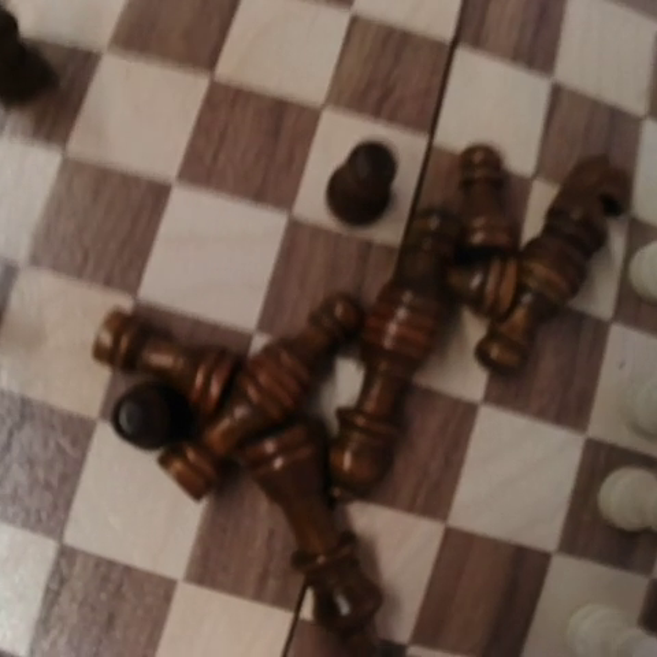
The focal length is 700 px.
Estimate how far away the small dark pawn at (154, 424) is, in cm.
14.6
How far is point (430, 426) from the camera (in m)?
0.16
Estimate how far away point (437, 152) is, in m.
0.17
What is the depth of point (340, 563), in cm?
14.8
